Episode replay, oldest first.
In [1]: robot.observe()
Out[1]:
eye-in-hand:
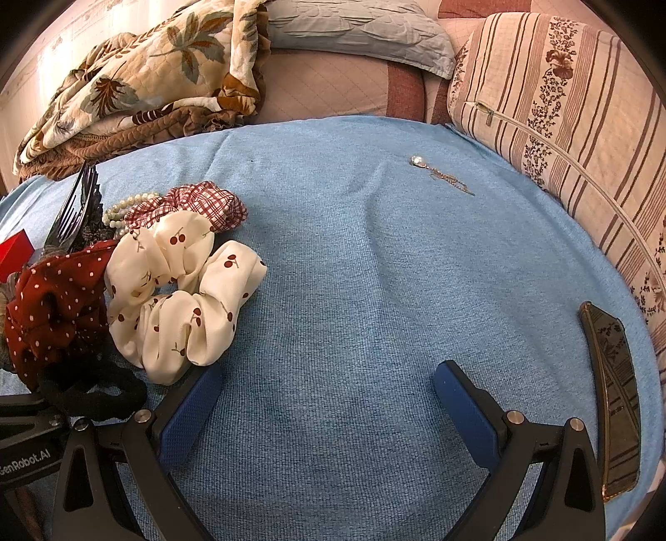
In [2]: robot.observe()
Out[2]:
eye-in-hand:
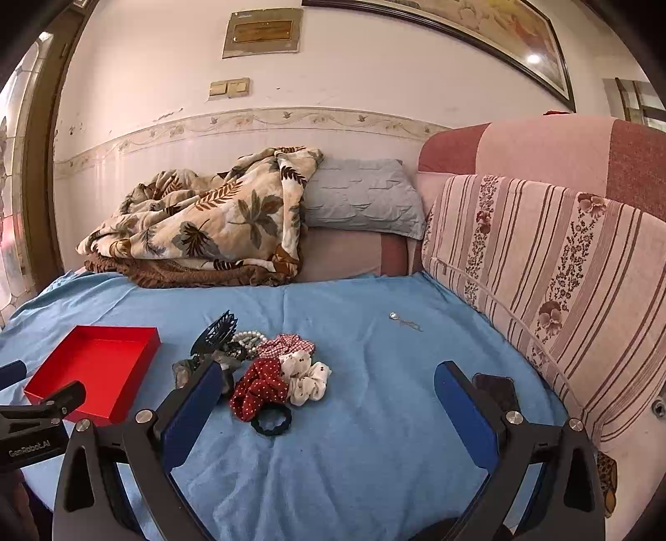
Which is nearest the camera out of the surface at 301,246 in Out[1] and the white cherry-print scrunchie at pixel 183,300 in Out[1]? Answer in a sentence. The nearer to the camera, of the surface at 301,246 in Out[1] and the white cherry-print scrunchie at pixel 183,300 in Out[1], is the white cherry-print scrunchie at pixel 183,300 in Out[1].
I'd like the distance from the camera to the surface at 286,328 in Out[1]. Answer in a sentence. The estimated depth of the surface at 286,328 in Out[1] from the camera is 4.8 inches.
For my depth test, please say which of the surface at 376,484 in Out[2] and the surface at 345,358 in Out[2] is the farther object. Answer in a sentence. Between the surface at 376,484 in Out[2] and the surface at 345,358 in Out[2], the one lying at greater depth is the surface at 345,358 in Out[2].
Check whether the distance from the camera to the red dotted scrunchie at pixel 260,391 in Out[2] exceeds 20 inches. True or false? False
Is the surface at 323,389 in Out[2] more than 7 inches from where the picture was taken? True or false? True
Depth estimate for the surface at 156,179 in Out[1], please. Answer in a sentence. The surface at 156,179 in Out[1] has a depth from the camera of 9.0 inches.
